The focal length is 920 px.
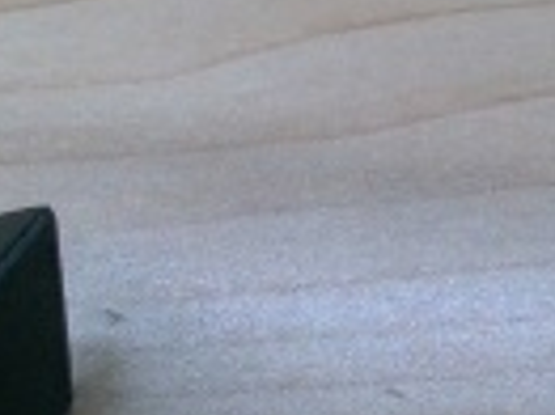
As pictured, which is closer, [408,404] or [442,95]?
[408,404]

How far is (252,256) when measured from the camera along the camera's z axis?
111 millimetres

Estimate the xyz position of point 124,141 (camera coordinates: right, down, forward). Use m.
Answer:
(-0.019, -0.008, 0.120)

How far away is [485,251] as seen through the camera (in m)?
0.111

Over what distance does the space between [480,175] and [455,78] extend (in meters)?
0.015

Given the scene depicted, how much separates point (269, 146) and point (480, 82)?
0.098 ft

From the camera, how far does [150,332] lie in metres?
0.107

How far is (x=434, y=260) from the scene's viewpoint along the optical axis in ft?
0.361

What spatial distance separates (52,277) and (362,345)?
37 mm

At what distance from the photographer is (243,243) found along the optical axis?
112 millimetres

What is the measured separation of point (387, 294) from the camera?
0.108m

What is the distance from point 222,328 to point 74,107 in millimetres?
37

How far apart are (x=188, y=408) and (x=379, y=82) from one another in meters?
0.050

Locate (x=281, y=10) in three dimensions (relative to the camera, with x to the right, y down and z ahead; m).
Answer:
(0.001, -0.027, 0.130)

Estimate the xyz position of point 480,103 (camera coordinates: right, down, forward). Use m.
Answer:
(0.027, -0.014, 0.121)

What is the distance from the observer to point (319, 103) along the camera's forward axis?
0.400 ft

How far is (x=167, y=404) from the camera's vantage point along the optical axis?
10.2 centimetres

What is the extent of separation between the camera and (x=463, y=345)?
10.5cm

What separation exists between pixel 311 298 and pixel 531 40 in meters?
0.049
